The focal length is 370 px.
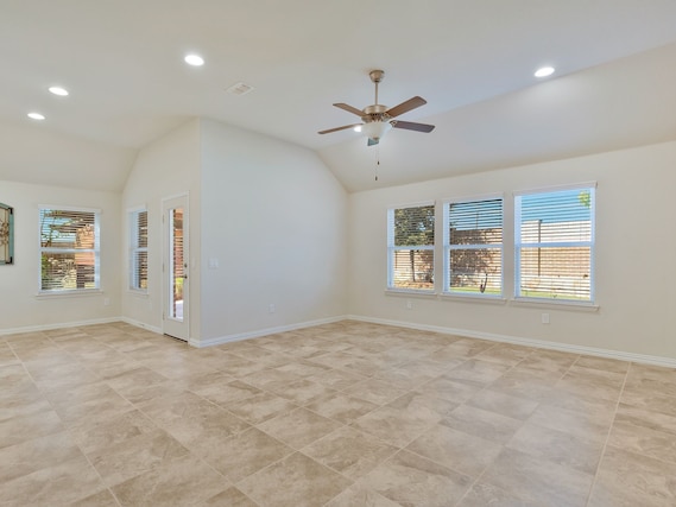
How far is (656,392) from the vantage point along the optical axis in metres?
3.38

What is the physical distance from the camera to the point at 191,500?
1.80m

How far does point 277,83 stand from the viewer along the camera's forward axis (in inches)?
150

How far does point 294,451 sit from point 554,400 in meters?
2.28

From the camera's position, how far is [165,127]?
5093 mm

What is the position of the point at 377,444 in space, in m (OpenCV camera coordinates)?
(0.25, 1.24, 2.40)

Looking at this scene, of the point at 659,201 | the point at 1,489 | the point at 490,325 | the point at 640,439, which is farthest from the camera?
the point at 490,325

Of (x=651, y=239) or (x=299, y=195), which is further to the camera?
(x=299, y=195)

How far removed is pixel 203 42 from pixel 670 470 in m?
4.37

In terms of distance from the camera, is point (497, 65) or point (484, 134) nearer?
point (497, 65)

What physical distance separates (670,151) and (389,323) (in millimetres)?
4305

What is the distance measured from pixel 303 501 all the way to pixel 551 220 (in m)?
4.67

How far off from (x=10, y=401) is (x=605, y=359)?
19.9ft

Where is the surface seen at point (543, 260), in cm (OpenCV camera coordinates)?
(276, 10, 506)

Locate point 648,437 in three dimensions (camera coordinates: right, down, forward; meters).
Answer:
(2.08, 1.24, 2.56)

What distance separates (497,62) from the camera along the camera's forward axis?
346 centimetres

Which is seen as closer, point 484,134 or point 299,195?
point 484,134

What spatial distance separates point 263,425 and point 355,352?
2.17m

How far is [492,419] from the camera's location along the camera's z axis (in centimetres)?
279

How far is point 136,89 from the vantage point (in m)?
3.86

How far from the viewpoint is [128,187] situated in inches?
253

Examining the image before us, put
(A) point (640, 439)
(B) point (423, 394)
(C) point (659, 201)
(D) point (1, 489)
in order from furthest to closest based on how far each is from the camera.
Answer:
(C) point (659, 201) > (B) point (423, 394) > (A) point (640, 439) > (D) point (1, 489)

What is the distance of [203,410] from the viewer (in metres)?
2.86
